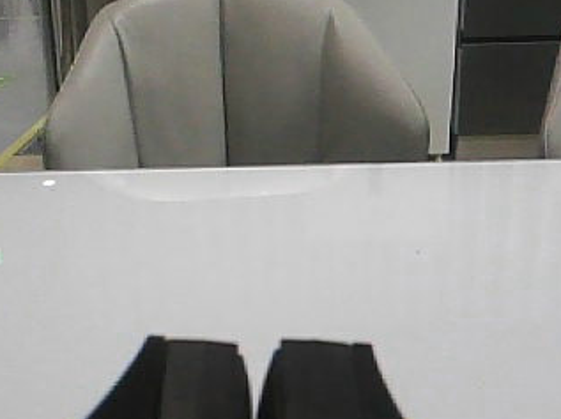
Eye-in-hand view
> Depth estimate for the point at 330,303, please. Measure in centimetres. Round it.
Roughly 60cm.
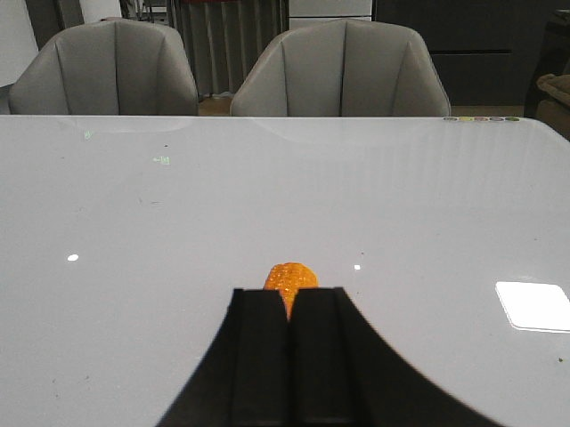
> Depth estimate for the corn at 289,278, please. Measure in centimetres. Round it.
Roughly 35cm.
